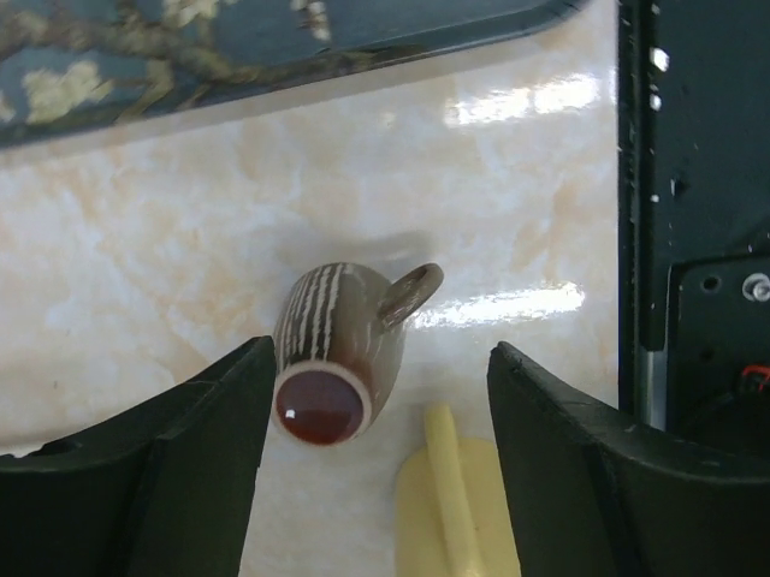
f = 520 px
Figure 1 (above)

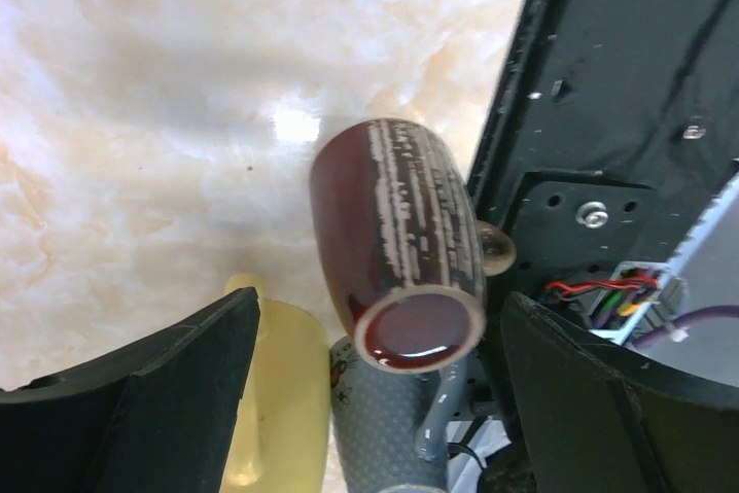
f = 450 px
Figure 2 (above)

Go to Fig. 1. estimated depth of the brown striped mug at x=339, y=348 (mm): 202
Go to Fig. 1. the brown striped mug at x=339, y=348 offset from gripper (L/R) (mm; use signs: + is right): -15
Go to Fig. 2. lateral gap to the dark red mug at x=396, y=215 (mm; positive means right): +7
